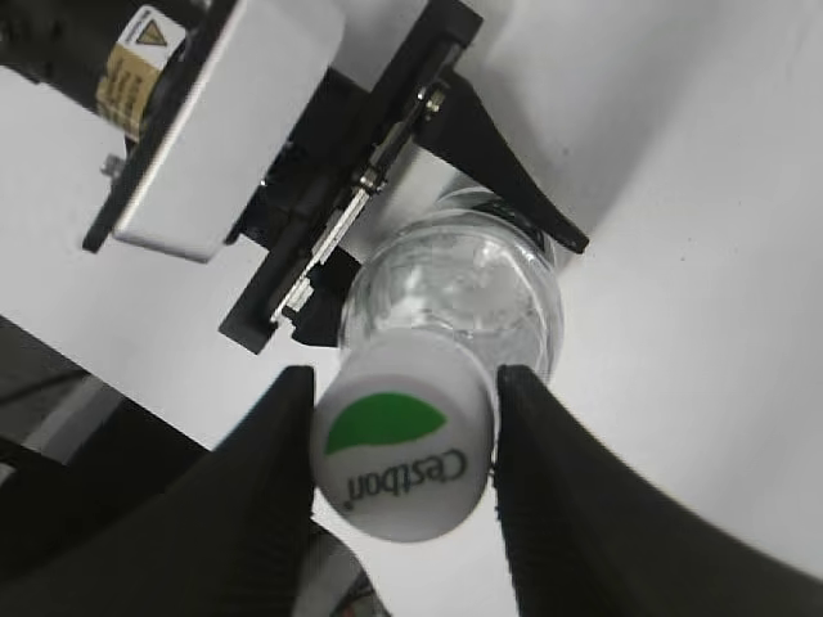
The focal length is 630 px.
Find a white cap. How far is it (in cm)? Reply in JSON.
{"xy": [404, 420], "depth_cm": 9.7}
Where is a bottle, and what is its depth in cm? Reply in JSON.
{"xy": [455, 301], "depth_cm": 14.0}
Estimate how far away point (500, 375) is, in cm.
11.2
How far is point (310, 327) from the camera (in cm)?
22.0
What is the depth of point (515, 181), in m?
0.203
